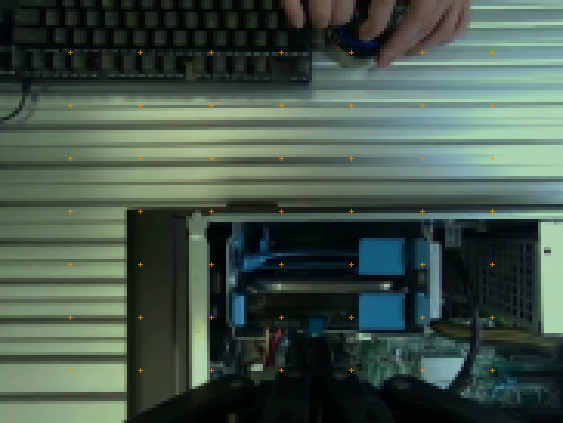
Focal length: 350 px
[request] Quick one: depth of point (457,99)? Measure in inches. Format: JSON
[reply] {"value_in": 14.4}
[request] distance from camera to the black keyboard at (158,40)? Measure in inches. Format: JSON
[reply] {"value_in": 13.0}
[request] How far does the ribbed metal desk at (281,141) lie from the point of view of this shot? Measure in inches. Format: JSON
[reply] {"value_in": 14.4}
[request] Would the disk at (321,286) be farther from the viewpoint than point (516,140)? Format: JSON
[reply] {"value": false}
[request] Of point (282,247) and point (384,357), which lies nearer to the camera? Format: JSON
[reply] {"value": "point (282,247)"}
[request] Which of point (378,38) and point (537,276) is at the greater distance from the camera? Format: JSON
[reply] {"value": "point (378,38)"}
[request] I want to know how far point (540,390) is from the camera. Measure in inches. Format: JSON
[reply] {"value_in": 13.1}
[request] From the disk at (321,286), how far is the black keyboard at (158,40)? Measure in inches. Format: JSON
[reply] {"value_in": 11.1}
